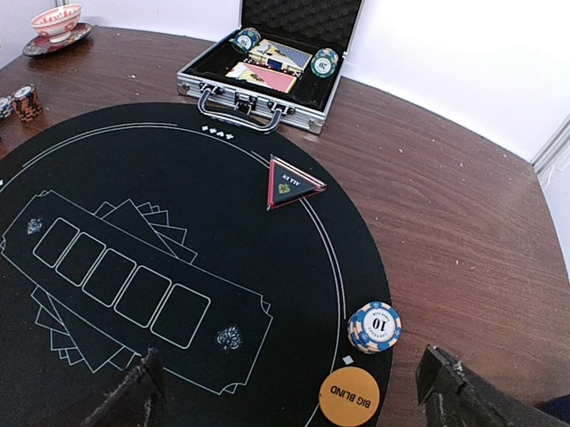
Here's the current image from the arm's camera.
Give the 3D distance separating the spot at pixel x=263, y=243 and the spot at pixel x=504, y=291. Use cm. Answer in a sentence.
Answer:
The actual distance between the spot at pixel x=263, y=243 and the spot at pixel x=504, y=291 is close to 28.5cm.
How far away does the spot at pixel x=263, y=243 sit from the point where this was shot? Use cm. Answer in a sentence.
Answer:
Relative to the camera, the spot at pixel x=263, y=243 sits at a depth of 26.6cm.
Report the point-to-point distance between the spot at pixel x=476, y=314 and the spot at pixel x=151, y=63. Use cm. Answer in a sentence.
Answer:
The straight-line distance between the spot at pixel x=476, y=314 and the spot at pixel x=151, y=63 is 57.1cm.
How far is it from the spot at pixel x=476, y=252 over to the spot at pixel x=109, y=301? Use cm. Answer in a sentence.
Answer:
Measured point to point, the spot at pixel x=476, y=252 and the spot at pixel x=109, y=301 are 38.4cm apart.
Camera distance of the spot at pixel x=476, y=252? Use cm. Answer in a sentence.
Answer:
Measured from the camera, the spot at pixel x=476, y=252 is 31.1cm away.
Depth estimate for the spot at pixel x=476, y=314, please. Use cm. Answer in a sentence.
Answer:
Measured from the camera, the spot at pixel x=476, y=314 is 26.1cm away.
